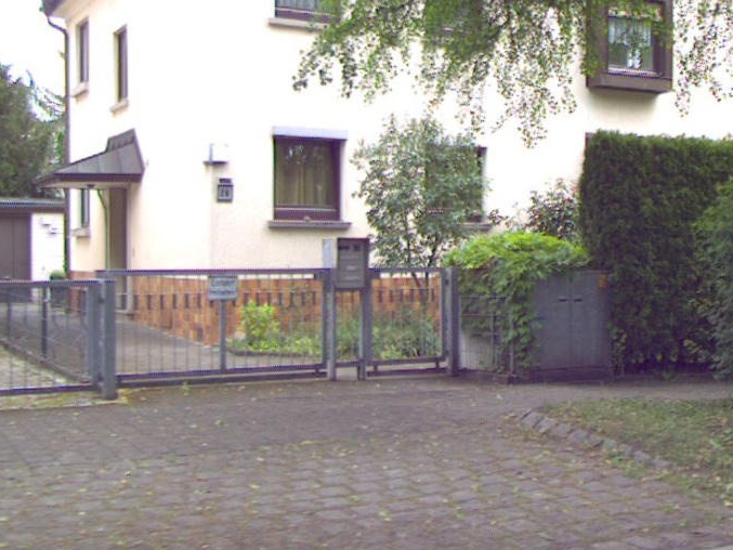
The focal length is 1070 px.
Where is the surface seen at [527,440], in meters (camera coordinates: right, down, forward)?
(1.17, 1.15, 7.71)

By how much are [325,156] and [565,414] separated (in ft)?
29.2

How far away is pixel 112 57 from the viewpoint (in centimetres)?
1979

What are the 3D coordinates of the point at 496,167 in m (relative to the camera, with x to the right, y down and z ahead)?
(2.14, -1.70, 17.37)

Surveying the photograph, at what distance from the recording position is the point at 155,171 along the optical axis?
1715 centimetres

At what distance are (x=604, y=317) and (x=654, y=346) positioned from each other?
1103 millimetres

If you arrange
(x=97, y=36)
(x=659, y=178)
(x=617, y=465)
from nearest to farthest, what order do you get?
(x=617, y=465) → (x=659, y=178) → (x=97, y=36)

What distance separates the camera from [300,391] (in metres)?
10.2

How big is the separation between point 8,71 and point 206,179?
87.2ft

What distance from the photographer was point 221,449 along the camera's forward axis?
24.6 feet

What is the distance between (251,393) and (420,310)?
4787 millimetres

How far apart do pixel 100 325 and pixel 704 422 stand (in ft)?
17.2

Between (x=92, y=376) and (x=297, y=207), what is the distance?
6.65m

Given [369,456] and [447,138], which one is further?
[447,138]

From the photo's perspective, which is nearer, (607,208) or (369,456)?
(369,456)

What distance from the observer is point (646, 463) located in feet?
22.9

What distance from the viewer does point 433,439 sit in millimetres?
7754

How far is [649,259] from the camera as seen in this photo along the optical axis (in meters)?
12.2

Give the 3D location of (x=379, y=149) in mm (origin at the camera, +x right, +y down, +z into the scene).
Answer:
(196, -1710, 15208)

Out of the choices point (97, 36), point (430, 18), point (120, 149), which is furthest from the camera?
point (97, 36)

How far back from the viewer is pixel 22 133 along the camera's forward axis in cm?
3885

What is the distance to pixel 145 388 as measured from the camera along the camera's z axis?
10.2 metres

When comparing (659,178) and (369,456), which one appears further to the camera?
(659,178)
